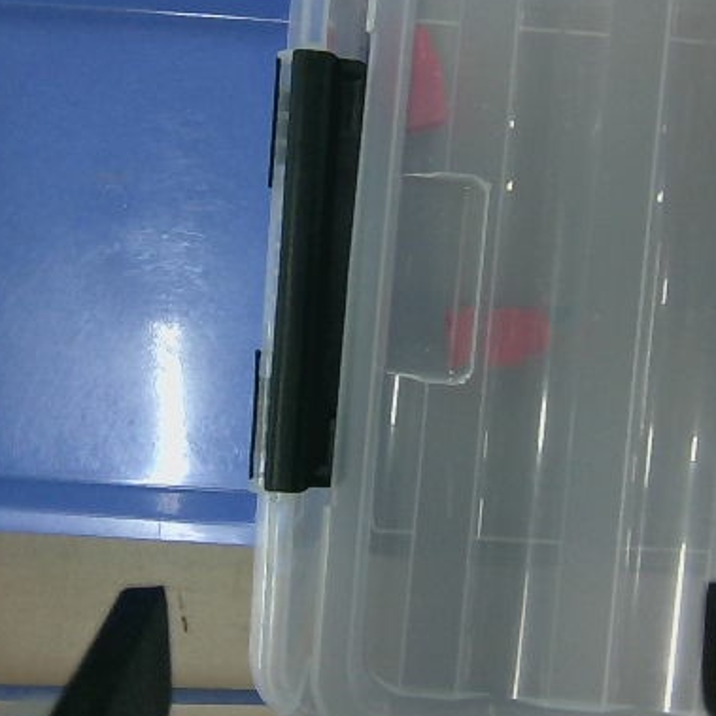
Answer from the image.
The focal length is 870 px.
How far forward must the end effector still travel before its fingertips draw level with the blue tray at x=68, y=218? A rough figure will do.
About 0.37 m.

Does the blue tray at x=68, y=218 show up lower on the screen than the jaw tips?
No.

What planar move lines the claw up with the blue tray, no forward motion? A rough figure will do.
Left: 0.19 m, up: 0.06 m.

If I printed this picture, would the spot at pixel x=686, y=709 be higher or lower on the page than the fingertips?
Lower.

